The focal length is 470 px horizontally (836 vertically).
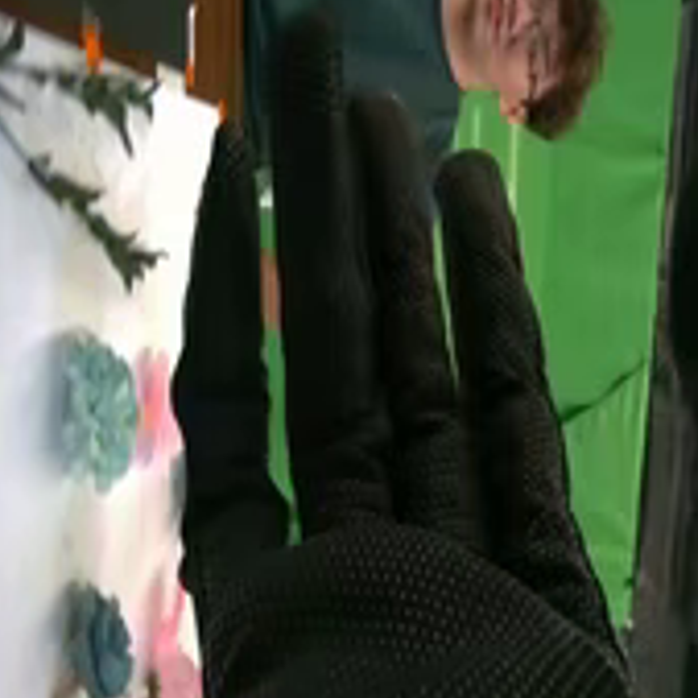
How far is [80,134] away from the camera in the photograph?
0.855ft

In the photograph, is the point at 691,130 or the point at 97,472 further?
the point at 691,130

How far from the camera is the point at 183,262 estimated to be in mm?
388

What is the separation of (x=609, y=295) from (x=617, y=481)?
341 mm

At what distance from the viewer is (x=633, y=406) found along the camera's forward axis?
1.431m

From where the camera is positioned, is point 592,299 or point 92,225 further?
point 592,299

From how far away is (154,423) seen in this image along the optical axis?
0.347 meters

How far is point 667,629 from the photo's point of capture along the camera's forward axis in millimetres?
2475

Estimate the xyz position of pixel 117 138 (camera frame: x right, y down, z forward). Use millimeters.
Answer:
(-138, -72, 293)

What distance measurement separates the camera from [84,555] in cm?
27.7

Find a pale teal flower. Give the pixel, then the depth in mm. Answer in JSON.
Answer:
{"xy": [97, 406], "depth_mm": 245}

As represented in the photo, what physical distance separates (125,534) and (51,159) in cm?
14.2

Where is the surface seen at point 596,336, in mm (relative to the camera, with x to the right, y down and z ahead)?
(807, -22, 1443)

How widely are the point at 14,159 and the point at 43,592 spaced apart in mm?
118

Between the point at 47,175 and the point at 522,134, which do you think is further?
the point at 522,134

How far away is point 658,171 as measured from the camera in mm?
1420

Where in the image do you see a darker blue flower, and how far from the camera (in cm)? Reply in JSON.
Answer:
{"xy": [101, 658], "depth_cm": 25.7}

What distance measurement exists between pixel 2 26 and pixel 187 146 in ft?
0.591

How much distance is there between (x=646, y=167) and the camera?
1.423 meters
